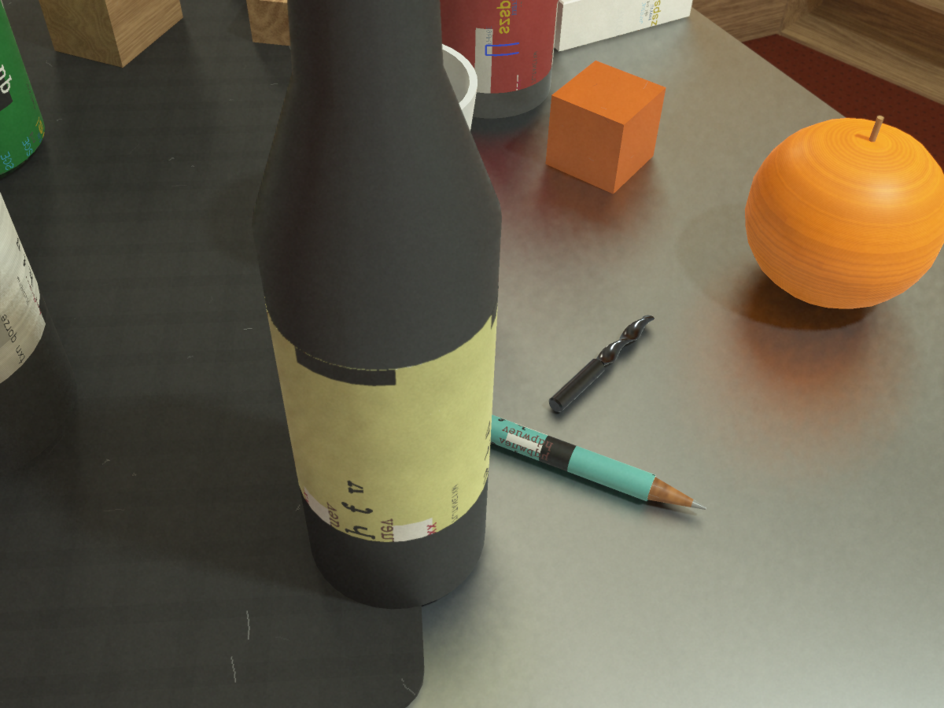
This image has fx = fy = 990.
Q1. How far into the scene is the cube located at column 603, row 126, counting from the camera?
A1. About 45.3 centimetres.

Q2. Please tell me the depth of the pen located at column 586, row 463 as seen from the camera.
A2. About 35.3 centimetres.

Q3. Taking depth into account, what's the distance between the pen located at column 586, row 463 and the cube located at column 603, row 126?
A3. About 17.5 centimetres.

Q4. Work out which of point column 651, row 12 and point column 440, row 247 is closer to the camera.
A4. Point column 440, row 247.

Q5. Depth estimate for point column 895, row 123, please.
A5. About 179.1 centimetres.

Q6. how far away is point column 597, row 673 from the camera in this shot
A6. About 30.9 centimetres.

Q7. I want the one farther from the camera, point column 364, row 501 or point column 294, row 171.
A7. Point column 364, row 501.

